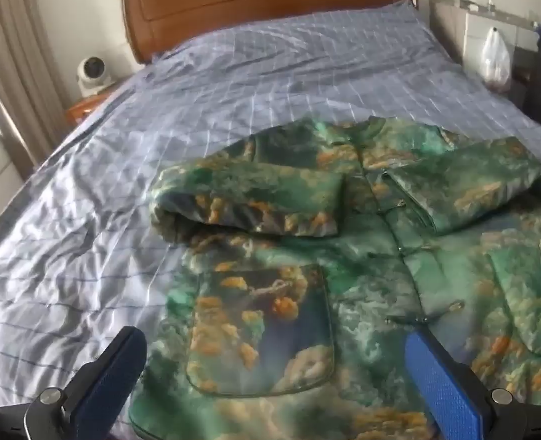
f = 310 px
| the spot at (x=432, y=165) to the spot at (x=266, y=141) dist (centimetres) | 28 |
| the spot at (x=139, y=278) to the spot at (x=24, y=159) dist (centimetres) | 190 |
| the spot at (x=104, y=89) to the spot at (x=234, y=183) dist (centimetres) | 187 |
| the spot at (x=139, y=278) depth (centimetres) | 38 |
| the spot at (x=66, y=252) depth (centimetres) | 44 |
